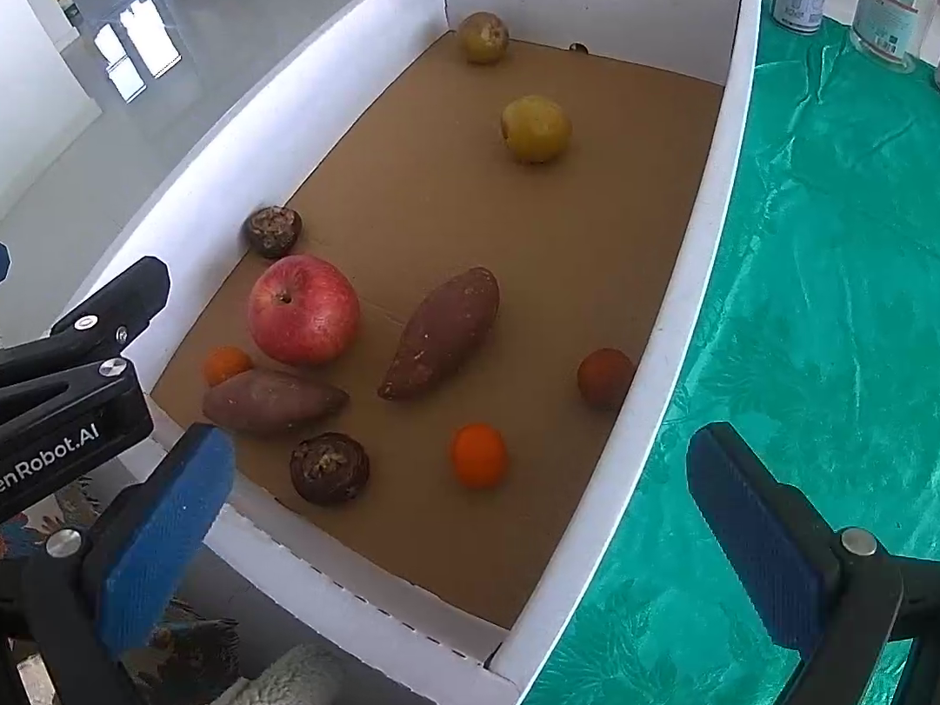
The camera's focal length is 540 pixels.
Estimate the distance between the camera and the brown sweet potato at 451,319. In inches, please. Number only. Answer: 12
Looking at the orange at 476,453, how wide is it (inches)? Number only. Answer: 1
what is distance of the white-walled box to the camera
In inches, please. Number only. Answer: 16
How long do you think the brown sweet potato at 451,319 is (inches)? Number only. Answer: 4
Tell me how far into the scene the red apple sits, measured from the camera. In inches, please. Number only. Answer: 12
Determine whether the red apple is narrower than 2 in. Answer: No
